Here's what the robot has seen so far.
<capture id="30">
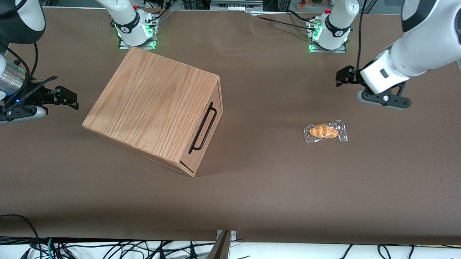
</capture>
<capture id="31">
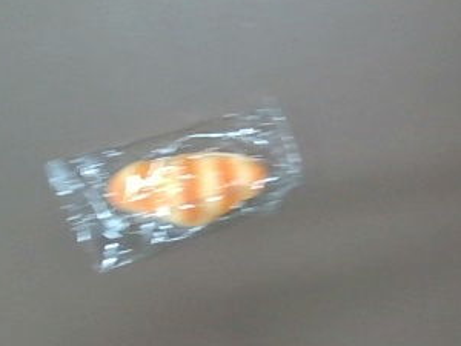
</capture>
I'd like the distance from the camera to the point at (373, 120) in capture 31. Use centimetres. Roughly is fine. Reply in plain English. The photo places the point at (373, 120) in capture 31 at a depth of 49 centimetres.
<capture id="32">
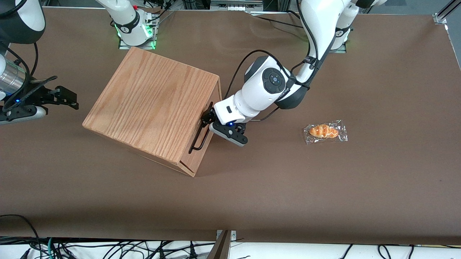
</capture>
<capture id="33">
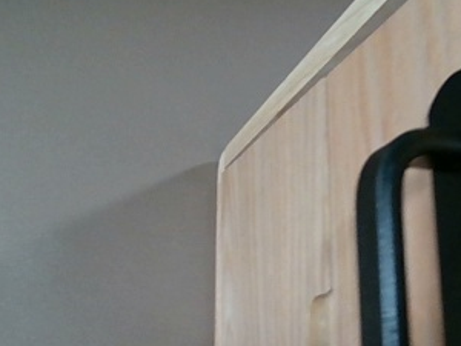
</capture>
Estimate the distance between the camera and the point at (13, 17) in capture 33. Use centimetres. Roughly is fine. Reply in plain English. The range from the camera to the point at (13, 17) in capture 33 is 38 centimetres.
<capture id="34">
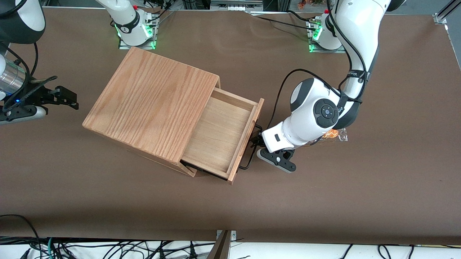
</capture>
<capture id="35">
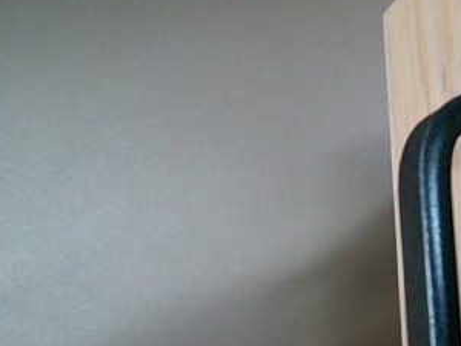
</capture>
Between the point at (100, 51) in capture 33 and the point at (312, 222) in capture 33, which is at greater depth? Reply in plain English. Checking the point at (100, 51) in capture 33 against the point at (312, 222) in capture 33, the farther from the camera turns out to be the point at (100, 51) in capture 33.
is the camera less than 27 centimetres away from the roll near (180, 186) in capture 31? no
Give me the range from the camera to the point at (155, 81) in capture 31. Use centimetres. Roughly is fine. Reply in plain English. The camera's distance to the point at (155, 81) in capture 31 comes out to 49 centimetres.
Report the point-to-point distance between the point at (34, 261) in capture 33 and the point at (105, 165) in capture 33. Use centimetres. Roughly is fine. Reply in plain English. The point at (34, 261) in capture 33 and the point at (105, 165) in capture 33 are 7 centimetres apart.
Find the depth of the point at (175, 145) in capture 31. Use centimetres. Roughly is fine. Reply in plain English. The range from the camera to the point at (175, 145) in capture 31 is 50 centimetres.
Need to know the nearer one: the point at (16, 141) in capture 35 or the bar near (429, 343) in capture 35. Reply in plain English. In the comparison between the point at (16, 141) in capture 35 and the bar near (429, 343) in capture 35, the closer to the camera is the bar near (429, 343) in capture 35.
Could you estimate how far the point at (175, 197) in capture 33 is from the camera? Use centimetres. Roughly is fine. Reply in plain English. From the lens, the point at (175, 197) in capture 33 is about 37 centimetres away.
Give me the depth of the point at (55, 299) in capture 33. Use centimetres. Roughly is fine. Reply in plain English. The point at (55, 299) in capture 33 is at a depth of 34 centimetres.
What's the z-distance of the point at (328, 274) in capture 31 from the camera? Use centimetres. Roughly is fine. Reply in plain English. The depth at the point at (328, 274) in capture 31 is 51 centimetres.
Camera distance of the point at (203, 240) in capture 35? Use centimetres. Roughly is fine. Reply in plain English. In camera coordinates, the point at (203, 240) in capture 35 has a depth of 34 centimetres.
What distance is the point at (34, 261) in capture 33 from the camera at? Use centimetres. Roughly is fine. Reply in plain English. The distance between the lens and the point at (34, 261) in capture 33 is 34 centimetres.
